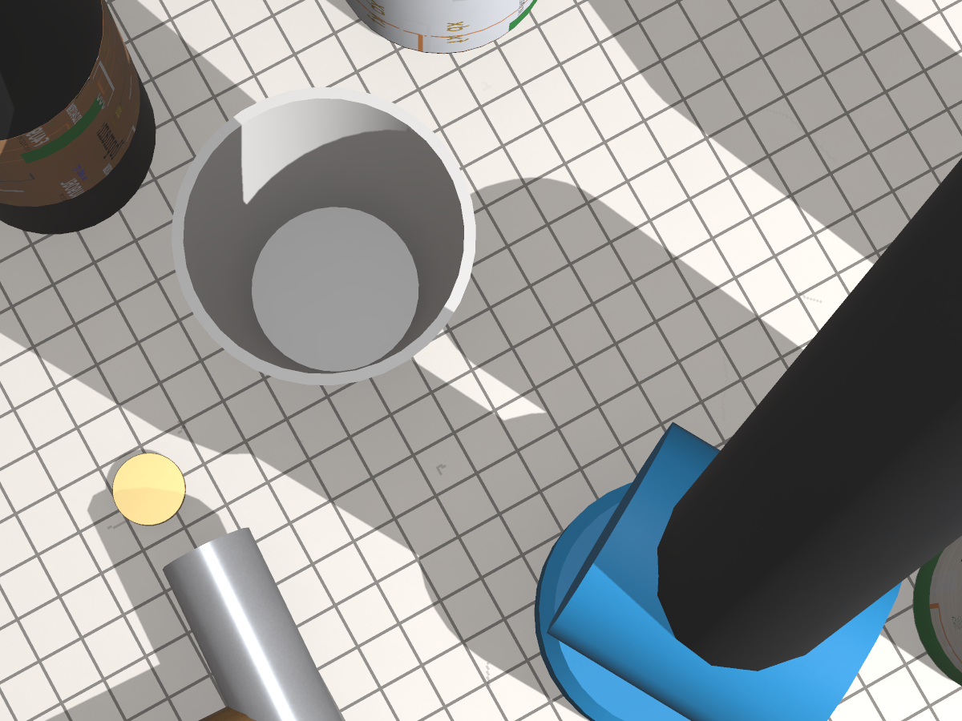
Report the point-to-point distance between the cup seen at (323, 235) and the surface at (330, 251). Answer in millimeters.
5mm.
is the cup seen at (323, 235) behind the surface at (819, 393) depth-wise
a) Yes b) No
a
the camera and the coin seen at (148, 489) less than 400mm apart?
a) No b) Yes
a
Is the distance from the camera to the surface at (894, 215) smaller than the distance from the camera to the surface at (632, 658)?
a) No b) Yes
a
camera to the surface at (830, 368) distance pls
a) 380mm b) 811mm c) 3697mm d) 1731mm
a
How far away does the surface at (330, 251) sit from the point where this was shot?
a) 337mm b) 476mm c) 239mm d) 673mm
d
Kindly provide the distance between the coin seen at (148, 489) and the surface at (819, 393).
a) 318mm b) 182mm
a
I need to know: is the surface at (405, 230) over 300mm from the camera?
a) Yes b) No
a
